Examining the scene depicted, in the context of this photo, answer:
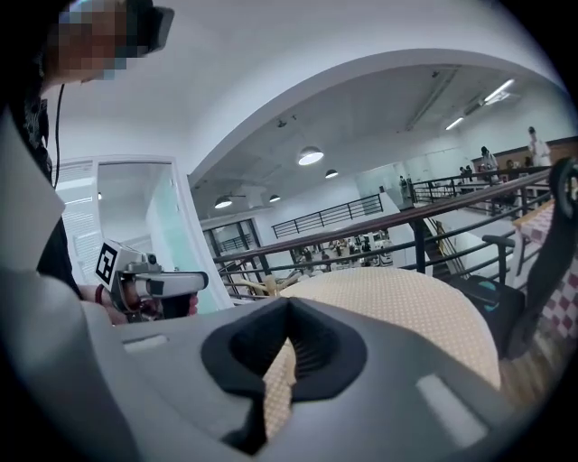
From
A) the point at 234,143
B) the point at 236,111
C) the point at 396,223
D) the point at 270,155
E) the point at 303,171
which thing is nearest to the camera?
the point at 396,223

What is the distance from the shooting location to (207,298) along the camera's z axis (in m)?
1.53

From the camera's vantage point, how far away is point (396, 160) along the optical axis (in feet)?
15.63

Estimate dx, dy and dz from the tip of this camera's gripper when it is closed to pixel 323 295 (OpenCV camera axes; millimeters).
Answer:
(192, 308, 585)

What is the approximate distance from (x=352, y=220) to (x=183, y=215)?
646.2cm

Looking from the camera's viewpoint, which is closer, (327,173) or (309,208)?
(327,173)

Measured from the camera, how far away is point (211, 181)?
4454 mm

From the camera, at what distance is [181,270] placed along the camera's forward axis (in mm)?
1673

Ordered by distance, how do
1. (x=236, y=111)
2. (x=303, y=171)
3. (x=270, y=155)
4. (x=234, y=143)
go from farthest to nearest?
(x=303, y=171)
(x=270, y=155)
(x=234, y=143)
(x=236, y=111)

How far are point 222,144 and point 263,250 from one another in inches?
47.13

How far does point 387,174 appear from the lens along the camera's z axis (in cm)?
553.6

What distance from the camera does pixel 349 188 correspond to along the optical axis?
6.09 metres

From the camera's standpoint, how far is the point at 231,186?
5.13 meters

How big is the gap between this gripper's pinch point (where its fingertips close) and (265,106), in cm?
138.1

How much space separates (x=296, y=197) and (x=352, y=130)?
4.12m

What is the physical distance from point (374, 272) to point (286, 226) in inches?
284.75

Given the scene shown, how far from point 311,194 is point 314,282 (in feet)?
21.15

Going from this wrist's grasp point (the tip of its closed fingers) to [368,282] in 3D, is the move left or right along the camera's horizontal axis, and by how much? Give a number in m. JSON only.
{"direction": "right", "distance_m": 0.419}

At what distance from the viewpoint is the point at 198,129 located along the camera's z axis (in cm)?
130.8

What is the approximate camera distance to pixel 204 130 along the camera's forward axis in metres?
1.26

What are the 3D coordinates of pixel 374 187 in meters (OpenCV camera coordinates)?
(4.193, -2.127, 5.967)

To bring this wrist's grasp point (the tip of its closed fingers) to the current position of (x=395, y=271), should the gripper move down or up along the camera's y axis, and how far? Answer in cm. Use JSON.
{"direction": "down", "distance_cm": 16.9}

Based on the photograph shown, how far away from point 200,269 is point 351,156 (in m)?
6.70

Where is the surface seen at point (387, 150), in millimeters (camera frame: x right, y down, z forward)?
(4309, -3516, 4711)

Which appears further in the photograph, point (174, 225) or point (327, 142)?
point (327, 142)

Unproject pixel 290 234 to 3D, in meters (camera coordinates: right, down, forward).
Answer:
(0.021, 0.249, 7.893)

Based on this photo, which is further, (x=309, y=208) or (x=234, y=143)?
(x=309, y=208)
